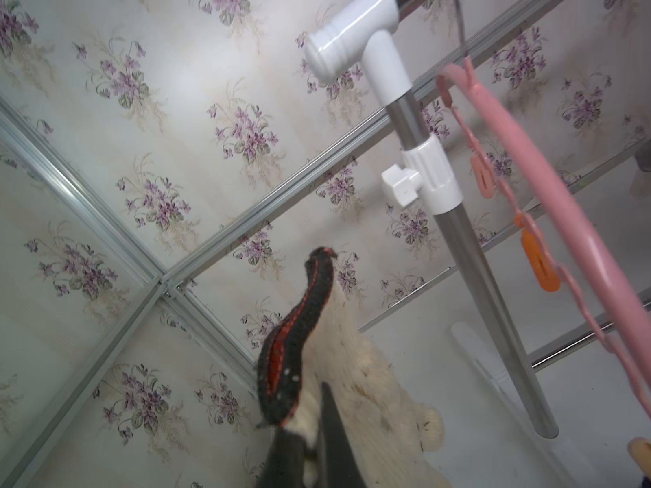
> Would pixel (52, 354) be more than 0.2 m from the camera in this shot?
yes
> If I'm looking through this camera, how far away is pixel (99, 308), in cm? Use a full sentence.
Measured from the camera, pixel (99, 308) is 43.8 cm away.
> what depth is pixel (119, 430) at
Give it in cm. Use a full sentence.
The z-distance from the camera to pixel (119, 430) is 37.6 cm.
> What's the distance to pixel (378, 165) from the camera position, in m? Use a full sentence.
Looking through the camera, pixel (378, 165) is about 0.617 m away.
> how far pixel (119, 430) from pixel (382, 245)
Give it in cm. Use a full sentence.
Pixel (382, 245) lies at a distance from pixel (119, 430) of about 58.0 cm.
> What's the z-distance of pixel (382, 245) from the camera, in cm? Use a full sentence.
In this image, the depth of pixel (382, 245) is roughly 67.7 cm.
